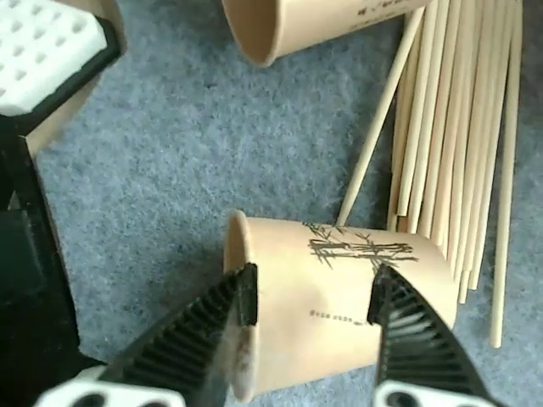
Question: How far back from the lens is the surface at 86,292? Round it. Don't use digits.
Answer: Eighteen centimetres.

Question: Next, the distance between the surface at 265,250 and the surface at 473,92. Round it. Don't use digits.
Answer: Fifteen centimetres.

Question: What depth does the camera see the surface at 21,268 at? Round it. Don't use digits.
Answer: Seventeen centimetres.

